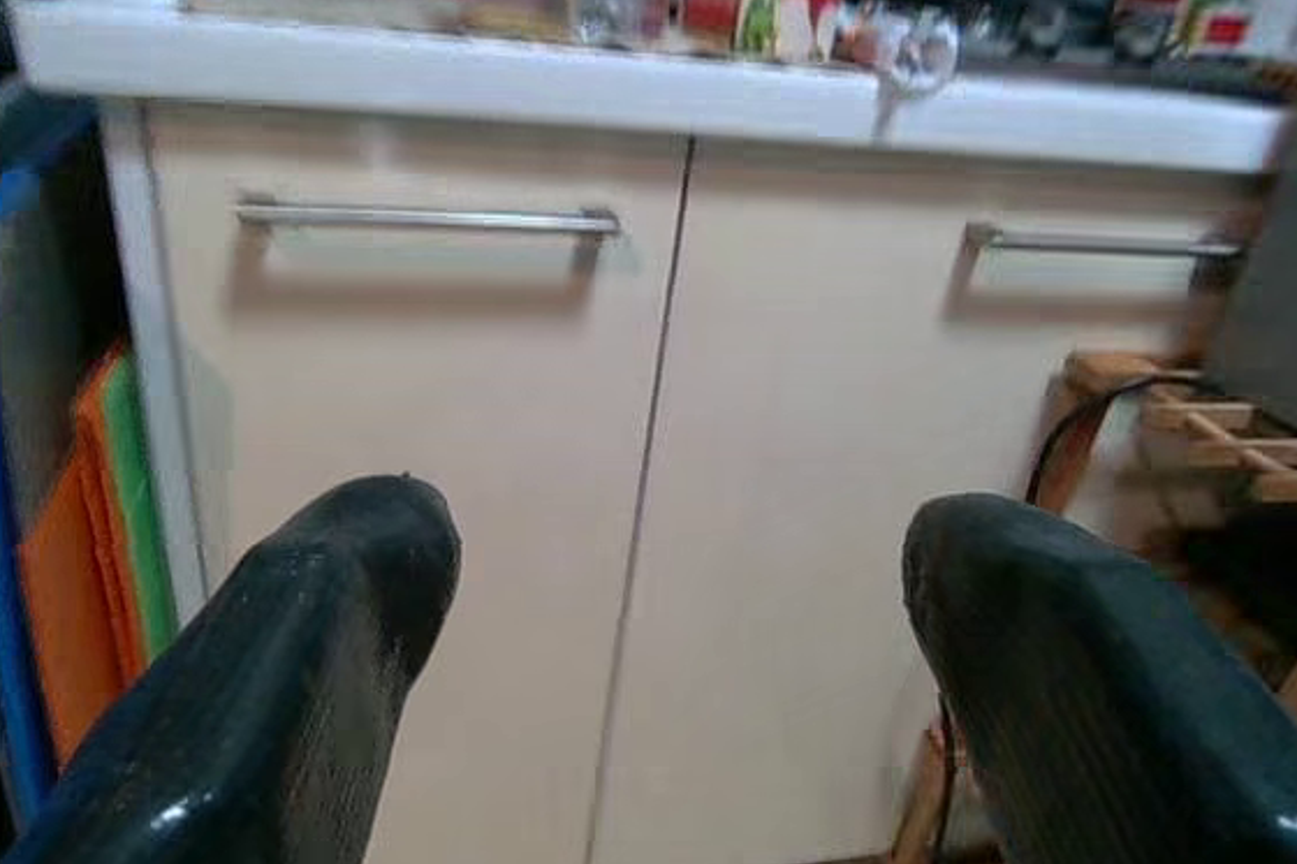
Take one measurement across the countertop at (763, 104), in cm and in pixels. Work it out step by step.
Physical size ~ 70.1 cm
Endpoints: (14, 36), (1269, 150)
Size in pixels = sqrt((1269 - 14)**2 + (150 - 36)**2) = 1260 px
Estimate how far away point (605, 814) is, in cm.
78.7
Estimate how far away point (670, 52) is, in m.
0.508
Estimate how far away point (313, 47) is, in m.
0.452
